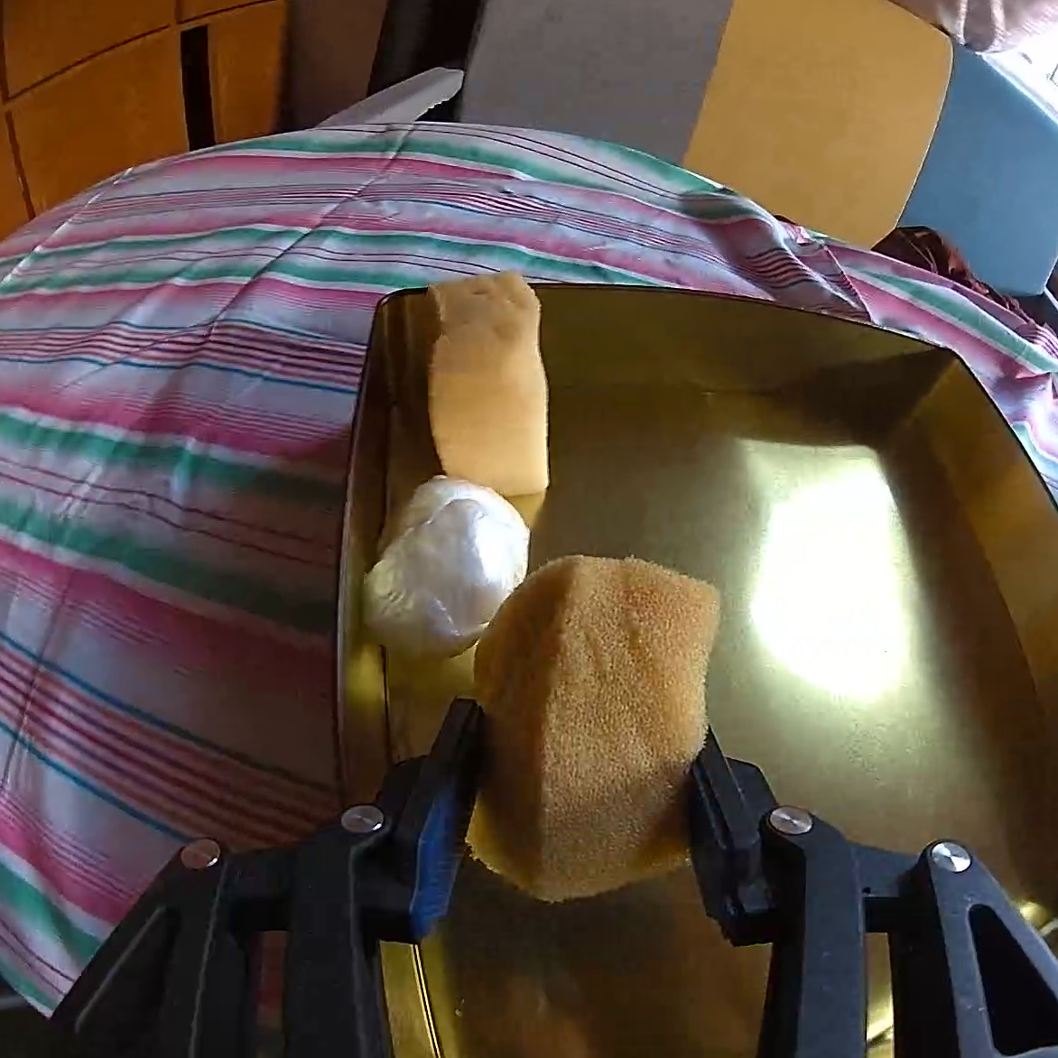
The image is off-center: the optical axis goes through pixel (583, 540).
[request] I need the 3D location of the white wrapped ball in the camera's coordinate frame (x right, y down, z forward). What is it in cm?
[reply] (-3.0, 0.1, 12.8)
